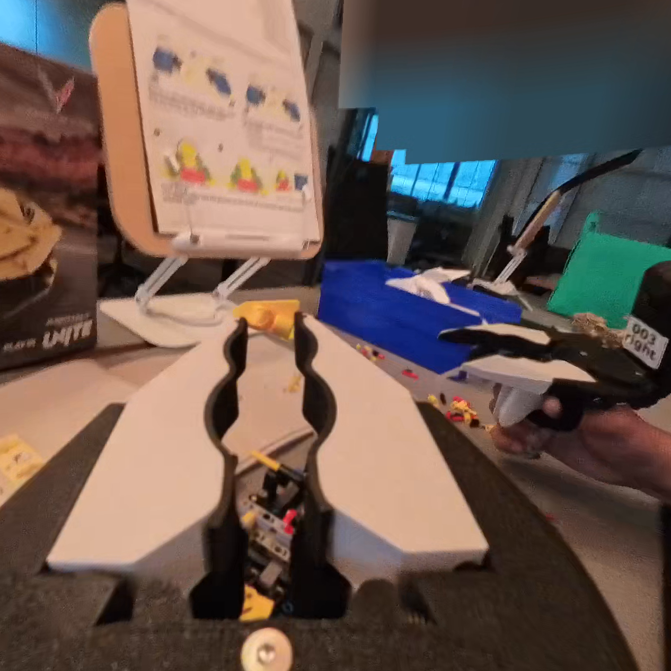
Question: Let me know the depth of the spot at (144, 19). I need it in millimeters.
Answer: about 426 mm

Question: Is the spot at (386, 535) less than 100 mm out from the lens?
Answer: yes

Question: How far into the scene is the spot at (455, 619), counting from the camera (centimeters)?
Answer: about 5.7 cm

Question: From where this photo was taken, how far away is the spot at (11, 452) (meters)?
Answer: about 0.260 m

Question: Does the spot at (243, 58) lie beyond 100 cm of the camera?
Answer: no

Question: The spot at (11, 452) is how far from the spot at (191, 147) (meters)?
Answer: about 0.362 m

